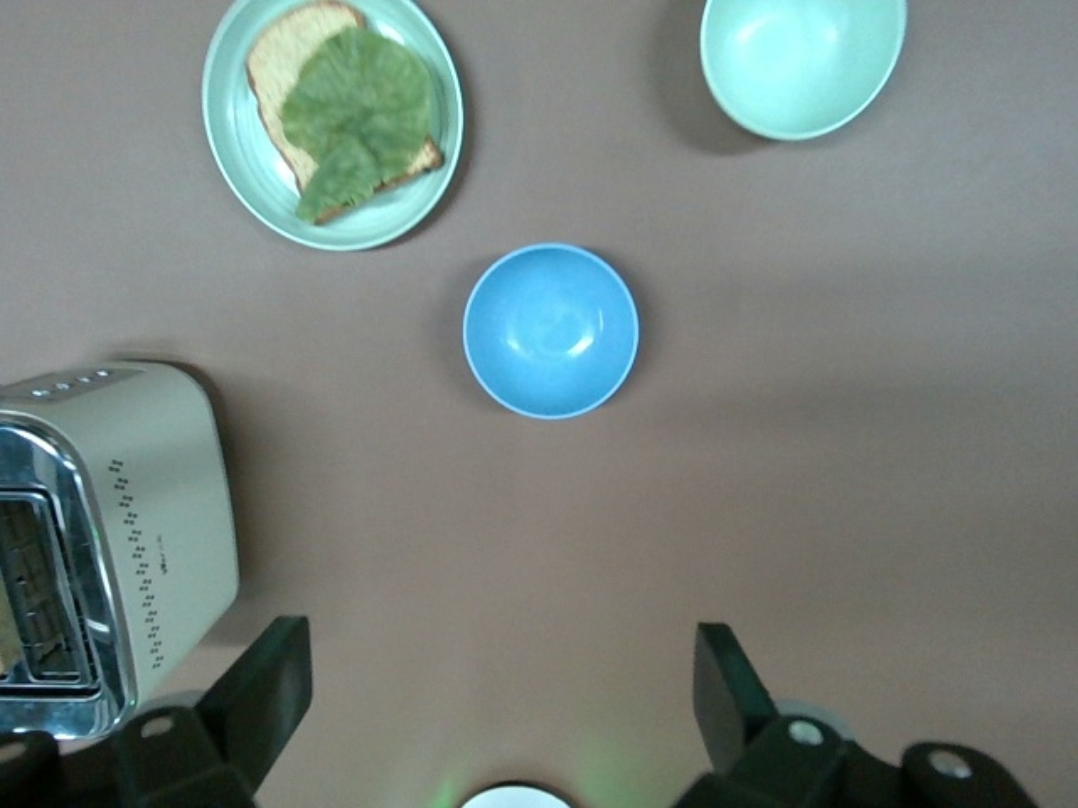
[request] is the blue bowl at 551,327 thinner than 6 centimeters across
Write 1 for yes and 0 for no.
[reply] 0
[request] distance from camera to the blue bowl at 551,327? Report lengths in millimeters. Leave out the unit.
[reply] 535
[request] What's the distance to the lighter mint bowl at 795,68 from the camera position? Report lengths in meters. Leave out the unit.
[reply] 0.48
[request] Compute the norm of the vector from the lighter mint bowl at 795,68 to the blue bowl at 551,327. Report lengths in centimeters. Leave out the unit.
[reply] 27
